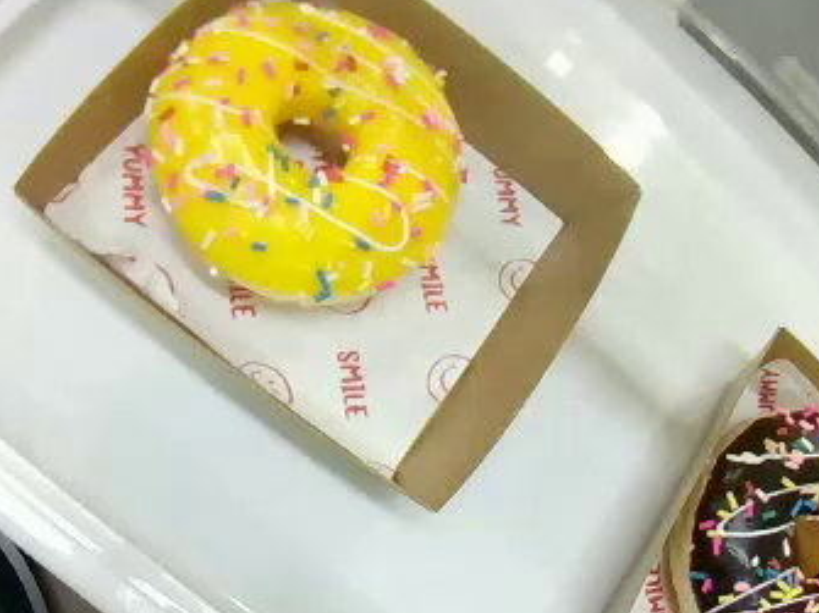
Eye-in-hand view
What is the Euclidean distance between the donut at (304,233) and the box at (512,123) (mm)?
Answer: Somewhere around 91 millimeters.
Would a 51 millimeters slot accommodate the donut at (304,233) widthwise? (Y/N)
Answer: N
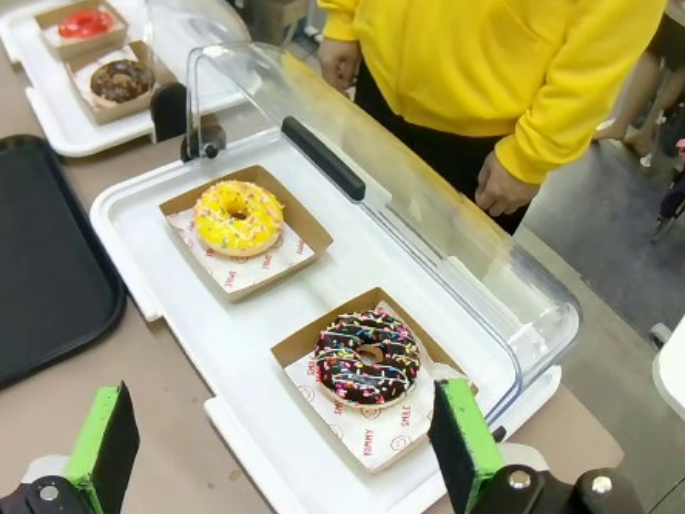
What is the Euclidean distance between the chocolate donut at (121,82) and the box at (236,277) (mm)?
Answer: Somewhere around 362 millimeters.
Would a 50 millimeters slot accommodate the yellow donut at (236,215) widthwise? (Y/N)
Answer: N
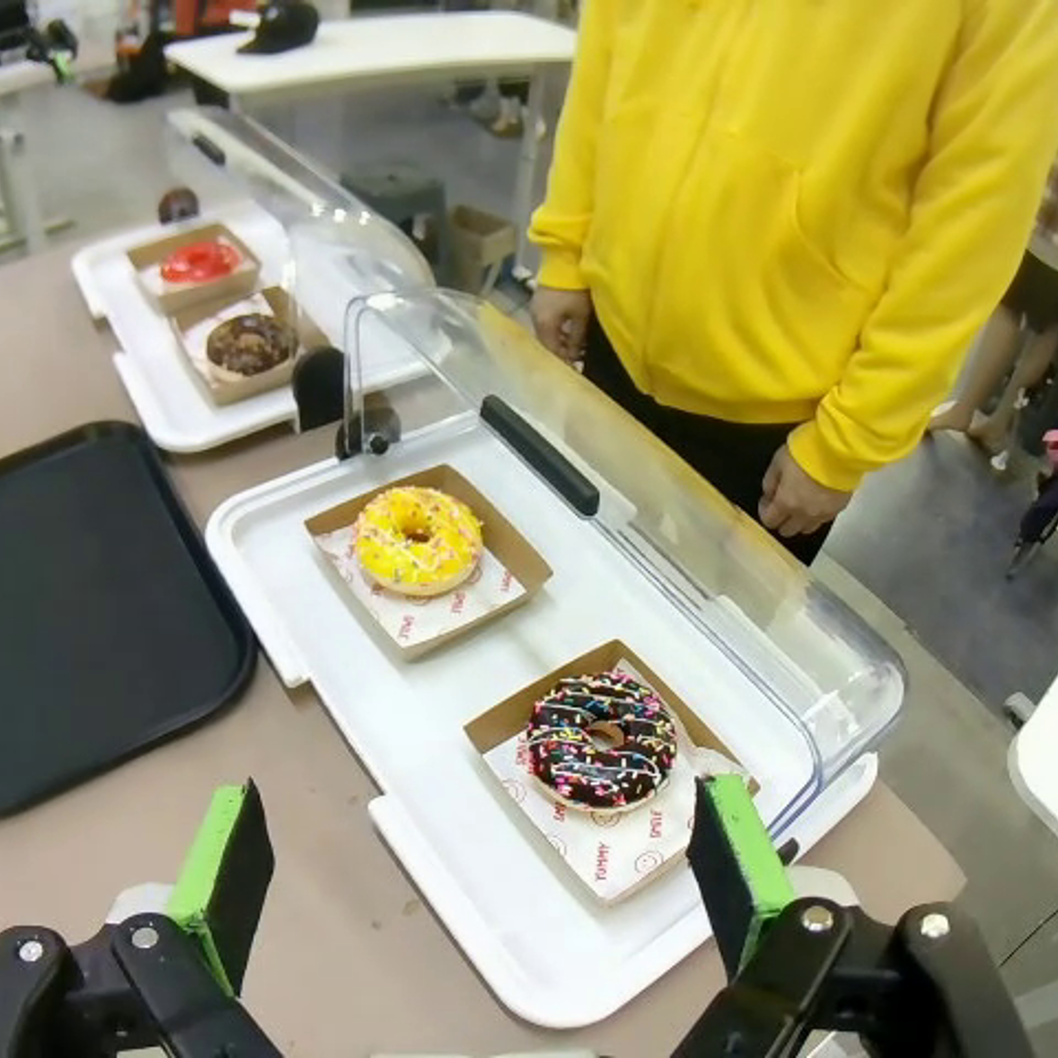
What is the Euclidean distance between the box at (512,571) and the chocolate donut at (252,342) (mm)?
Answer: Somewhere around 366 millimeters.
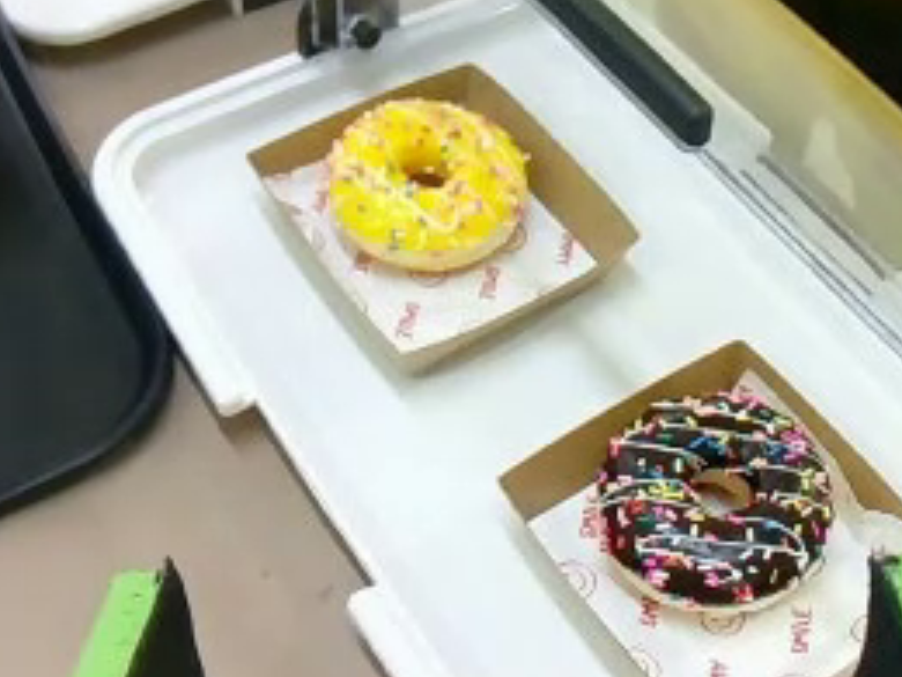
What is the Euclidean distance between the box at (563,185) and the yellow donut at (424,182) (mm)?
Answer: Somewhere around 66 millimeters.
